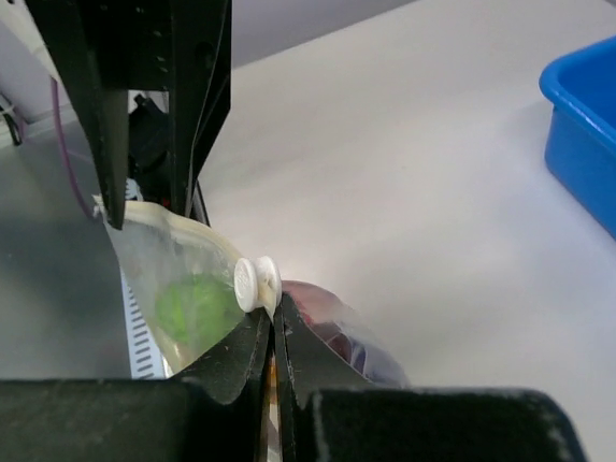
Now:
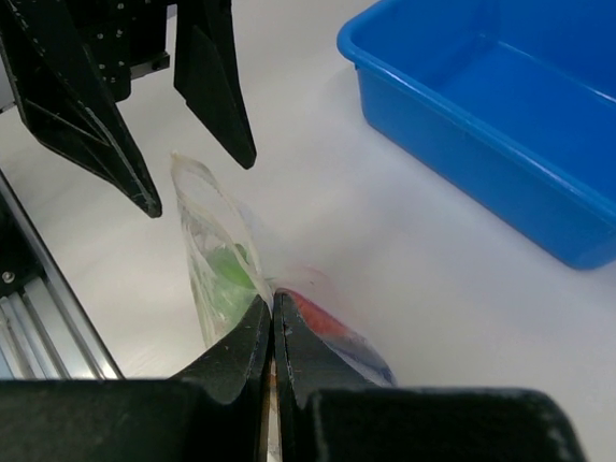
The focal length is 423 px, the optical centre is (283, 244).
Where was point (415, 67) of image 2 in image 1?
out of view
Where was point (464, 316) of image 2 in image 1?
[604, 404]
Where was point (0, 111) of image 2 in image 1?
hidden
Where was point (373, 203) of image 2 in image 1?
[529, 253]
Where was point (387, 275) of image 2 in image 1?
[523, 332]
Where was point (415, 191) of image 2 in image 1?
[582, 253]
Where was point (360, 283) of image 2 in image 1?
[491, 330]
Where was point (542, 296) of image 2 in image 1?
out of view
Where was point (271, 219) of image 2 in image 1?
[415, 240]
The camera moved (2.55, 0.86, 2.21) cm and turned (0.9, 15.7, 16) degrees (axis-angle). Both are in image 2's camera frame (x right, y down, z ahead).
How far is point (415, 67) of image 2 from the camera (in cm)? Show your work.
In image 1: out of view, so can't triangulate
Depth ≈ 56.3 cm
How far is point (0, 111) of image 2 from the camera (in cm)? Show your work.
In image 1: hidden, so can't triangulate
Depth ≈ 70.7 cm
